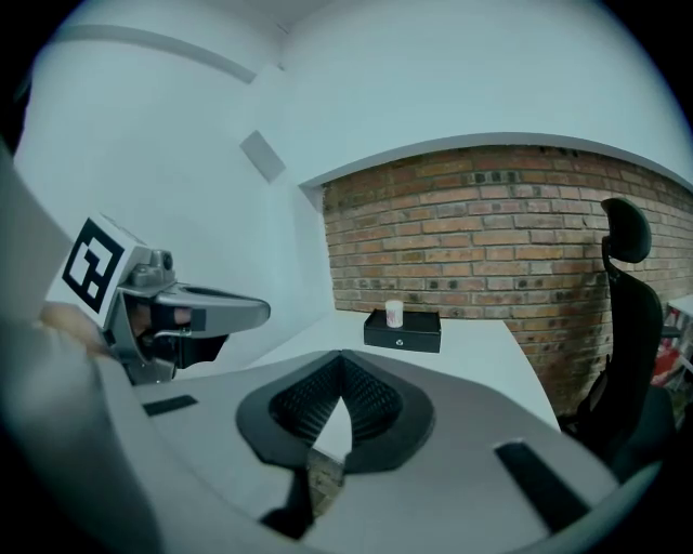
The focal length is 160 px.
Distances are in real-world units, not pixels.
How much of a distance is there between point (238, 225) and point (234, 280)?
0.23 m

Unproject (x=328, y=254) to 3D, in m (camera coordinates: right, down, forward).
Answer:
(-0.089, -0.101, 0.860)

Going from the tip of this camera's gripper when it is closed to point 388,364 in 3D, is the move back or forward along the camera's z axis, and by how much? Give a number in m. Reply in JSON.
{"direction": "back", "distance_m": 0.021}

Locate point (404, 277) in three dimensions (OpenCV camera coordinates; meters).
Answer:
(0.255, 0.016, 0.682)

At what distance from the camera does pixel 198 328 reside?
9.9 centimetres

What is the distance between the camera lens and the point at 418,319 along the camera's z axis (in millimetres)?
509

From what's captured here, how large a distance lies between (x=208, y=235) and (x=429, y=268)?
87.6cm

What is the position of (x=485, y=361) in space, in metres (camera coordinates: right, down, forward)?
(0.383, 0.241, 0.333)

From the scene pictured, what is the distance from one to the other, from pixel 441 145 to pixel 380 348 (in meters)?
0.73

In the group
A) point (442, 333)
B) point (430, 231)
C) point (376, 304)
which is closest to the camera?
point (442, 333)

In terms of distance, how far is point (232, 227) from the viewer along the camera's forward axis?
0.59 meters

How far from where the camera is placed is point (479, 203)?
0.48m

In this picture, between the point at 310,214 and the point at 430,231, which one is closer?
the point at 430,231

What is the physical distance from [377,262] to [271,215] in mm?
558

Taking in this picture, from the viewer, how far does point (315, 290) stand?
2.592 ft

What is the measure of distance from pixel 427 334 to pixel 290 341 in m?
0.49

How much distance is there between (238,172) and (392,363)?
34.27 inches

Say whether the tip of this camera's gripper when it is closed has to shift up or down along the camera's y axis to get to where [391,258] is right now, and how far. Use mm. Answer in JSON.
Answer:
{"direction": "up", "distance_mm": 122}

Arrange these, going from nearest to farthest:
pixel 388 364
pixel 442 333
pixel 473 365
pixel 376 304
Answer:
pixel 388 364 → pixel 473 365 → pixel 442 333 → pixel 376 304

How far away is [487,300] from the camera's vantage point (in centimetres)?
52.0

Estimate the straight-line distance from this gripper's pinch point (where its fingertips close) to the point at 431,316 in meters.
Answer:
0.52

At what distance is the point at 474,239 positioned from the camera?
1.697 feet

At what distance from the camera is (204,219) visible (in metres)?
0.48

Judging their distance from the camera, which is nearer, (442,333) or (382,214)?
(442,333)

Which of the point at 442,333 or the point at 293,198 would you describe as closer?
the point at 442,333

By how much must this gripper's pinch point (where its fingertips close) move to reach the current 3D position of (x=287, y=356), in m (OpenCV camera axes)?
(-0.189, 0.228, 0.396)

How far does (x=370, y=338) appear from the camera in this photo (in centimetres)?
51.6
